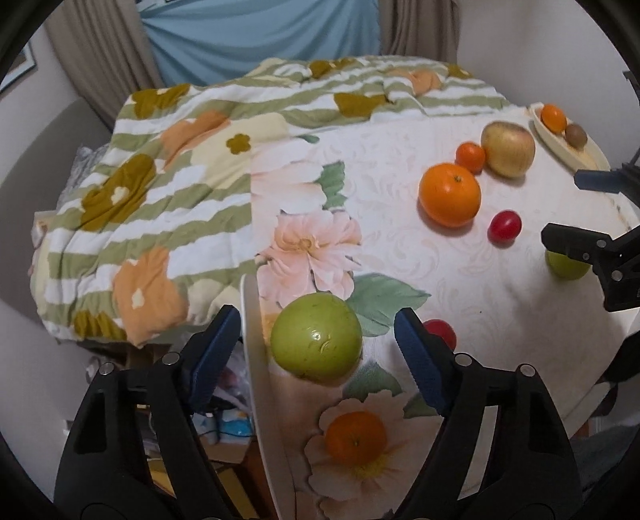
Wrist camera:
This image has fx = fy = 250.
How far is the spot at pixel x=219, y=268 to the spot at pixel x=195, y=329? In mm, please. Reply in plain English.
The 3D distance between the spot at pixel x=219, y=268 and the spot at pixel x=195, y=329 comes to 175 mm.
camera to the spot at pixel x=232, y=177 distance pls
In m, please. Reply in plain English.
The z-distance from the camera to the spot at pixel x=232, y=177 is 0.57 m.
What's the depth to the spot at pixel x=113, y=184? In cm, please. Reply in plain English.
Looking through the camera, the spot at pixel x=113, y=184 is about 58 cm away.
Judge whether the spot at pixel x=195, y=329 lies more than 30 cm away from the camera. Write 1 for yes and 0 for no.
1
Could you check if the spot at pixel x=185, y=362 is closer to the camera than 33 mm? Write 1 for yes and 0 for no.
0
